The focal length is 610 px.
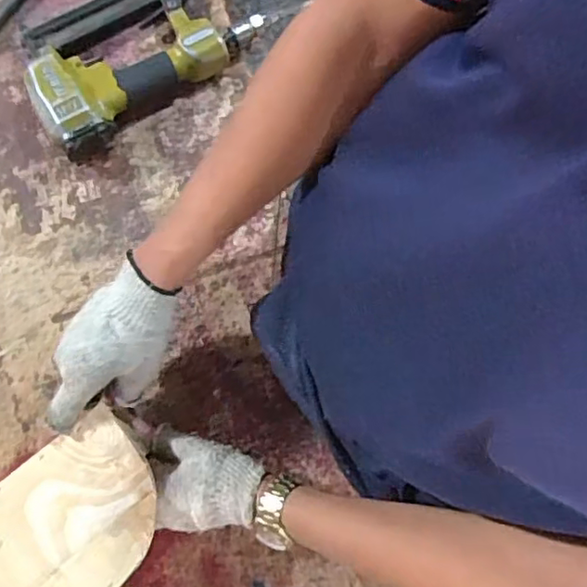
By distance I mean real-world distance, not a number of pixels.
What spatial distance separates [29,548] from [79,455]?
0.263ft

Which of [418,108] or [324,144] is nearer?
[418,108]

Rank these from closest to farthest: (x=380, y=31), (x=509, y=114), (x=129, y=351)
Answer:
1. (x=509, y=114)
2. (x=380, y=31)
3. (x=129, y=351)

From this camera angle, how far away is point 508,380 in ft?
0.952

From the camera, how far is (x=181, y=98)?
0.634 m

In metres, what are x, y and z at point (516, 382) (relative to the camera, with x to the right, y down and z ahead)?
(0.099, 0.040, 0.287)

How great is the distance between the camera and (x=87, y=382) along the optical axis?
472 millimetres

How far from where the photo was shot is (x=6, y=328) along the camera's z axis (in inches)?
23.20

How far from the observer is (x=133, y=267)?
474mm

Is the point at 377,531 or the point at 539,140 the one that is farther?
the point at 377,531

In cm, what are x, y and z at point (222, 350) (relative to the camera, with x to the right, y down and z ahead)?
(-7.2, 5.6, 61.0)

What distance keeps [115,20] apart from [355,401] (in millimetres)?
470

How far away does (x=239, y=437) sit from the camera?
600mm

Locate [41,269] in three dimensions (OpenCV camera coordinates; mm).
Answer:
(-255, -24, 601)

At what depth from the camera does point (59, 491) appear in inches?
19.27

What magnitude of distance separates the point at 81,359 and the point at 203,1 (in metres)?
0.419

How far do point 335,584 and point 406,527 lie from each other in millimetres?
182

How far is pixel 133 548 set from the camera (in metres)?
0.487

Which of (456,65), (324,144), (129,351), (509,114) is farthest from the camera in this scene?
(129,351)

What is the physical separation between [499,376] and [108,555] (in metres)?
0.354

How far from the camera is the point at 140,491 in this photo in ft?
1.626

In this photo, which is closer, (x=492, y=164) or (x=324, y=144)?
(x=492, y=164)

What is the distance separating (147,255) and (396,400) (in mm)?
215
